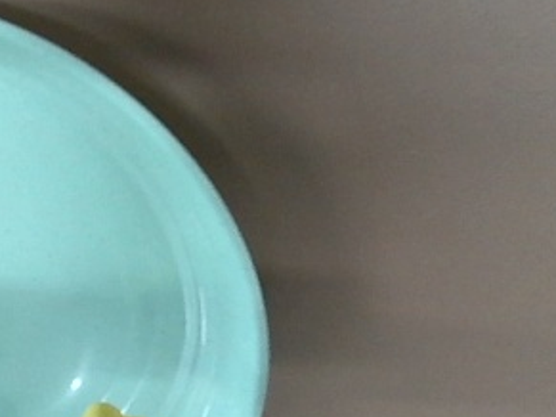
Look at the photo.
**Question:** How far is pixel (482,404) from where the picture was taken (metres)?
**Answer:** 0.244 m.

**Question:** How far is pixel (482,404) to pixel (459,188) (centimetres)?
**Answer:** 7.7 cm.

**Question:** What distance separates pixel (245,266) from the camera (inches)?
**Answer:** 7.1 in.

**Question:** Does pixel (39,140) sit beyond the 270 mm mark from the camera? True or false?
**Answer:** False.

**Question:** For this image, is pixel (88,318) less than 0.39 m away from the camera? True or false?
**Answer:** True.

